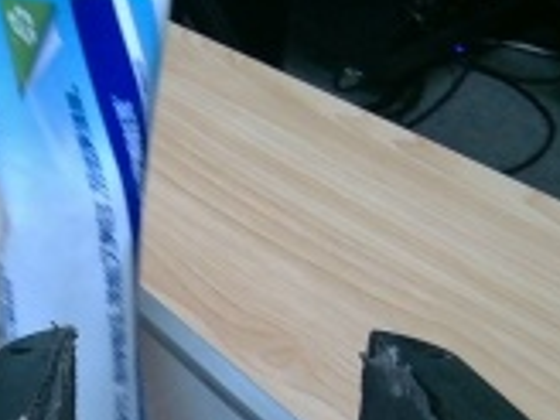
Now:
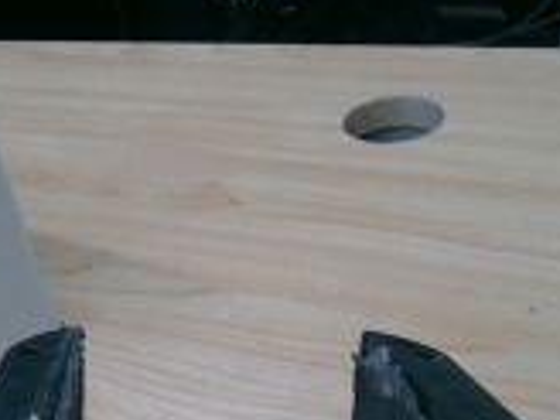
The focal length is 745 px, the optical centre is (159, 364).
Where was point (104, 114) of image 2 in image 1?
[374, 259]
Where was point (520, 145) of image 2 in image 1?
out of view
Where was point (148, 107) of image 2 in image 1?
[436, 273]
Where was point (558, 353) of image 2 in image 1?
out of view
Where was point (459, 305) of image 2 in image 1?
out of view
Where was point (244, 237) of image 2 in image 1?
out of view
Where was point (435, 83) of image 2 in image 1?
out of view
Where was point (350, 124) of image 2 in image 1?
out of view
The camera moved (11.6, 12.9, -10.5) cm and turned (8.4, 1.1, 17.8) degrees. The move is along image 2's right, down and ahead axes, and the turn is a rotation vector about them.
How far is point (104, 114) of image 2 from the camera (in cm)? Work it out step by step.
In image 1: (374, 259)
Lens distortion: small
Without the rotation = (374, 259) rotated by (-8.4, -1.1, -17.8) degrees = (331, 310)
Disparity in x = 331 - 104 = 227 px
Pixels from centre = 331 - 159 = 172 px
Depth = (focal length * move right - pixels from centre * move ahead) / disparity = (745 * 11.6 - 172 * (-10.5)) / 227 = (8642 - (-1806)) / 227 = 10448 / 227 = 46.0 cm
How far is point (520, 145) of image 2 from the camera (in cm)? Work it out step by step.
In image 1: out of view, so can't triangulate
Depth: about 33.9 cm
